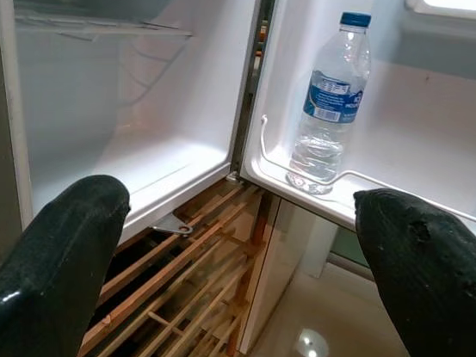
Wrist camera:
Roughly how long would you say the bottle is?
19.3 centimetres
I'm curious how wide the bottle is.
5.9 centimetres
